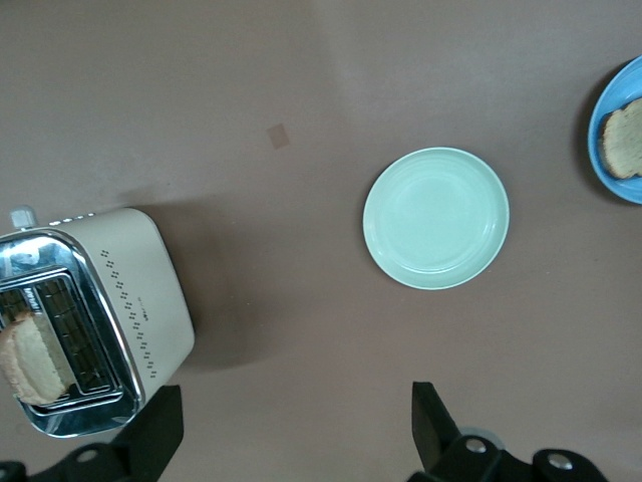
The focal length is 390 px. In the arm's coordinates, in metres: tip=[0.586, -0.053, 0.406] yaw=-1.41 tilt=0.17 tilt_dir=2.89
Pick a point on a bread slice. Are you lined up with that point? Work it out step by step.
Bread slice: at (34, 366)
Spot straight below the gripper: (336, 218)
Gap right in the picture ~ -0.316 m
Gap up in the picture ~ -0.119 m
Picture right, in the arm's axes = (cos(yaw), sin(yaw)) = (cos(-1.41), sin(-1.41)) = (0.160, -0.987)
Picture up, in the arm's axes = (-sin(yaw), cos(yaw)) = (0.987, 0.160)
Move = gap right * picture right + gap up * picture up = -0.316 * (0.160, -0.987) + (-0.119) * (0.987, 0.160) = (-0.168, 0.293) m
Goal = tip + move = (0.586, -0.053) + (-0.168, 0.293) = (0.418, 0.240) m
Distance to move = sqrt((-0.168)**2 + 0.293**2) = 0.338 m
Lined up (within 0.02 m)? 0.338 >= 0.02, so no
